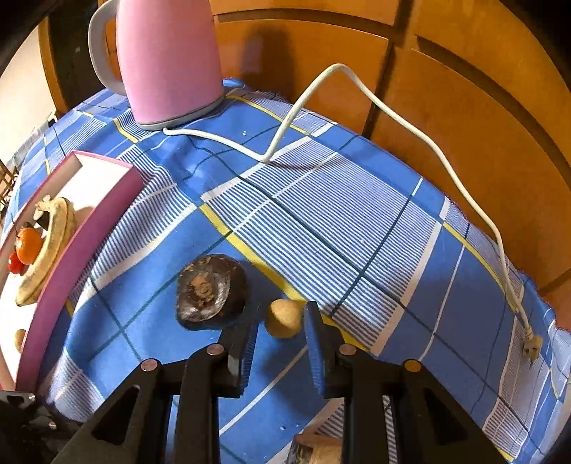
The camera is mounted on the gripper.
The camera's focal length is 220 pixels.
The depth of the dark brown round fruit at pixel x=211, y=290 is 4.4 inches.
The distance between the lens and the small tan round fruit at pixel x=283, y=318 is 4.7 inches.
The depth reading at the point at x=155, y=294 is 5.1 inches.
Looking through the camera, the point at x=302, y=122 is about 9.6 inches away.
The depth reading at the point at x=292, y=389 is 4.4 inches.
